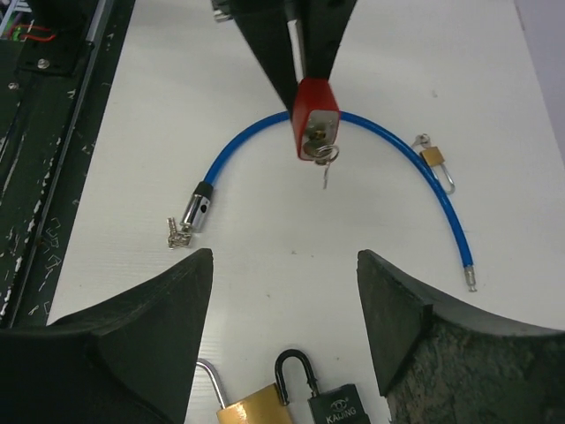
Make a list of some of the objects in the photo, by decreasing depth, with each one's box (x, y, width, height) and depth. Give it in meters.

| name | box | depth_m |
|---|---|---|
| small brass padlock | [411, 133, 45, 61] | 0.502 |
| blue cable lock | [169, 111, 308, 181] | 0.415 |
| silver key | [168, 217, 9, 32] | 0.413 |
| black padlock | [275, 349, 95, 75] | 0.353 |

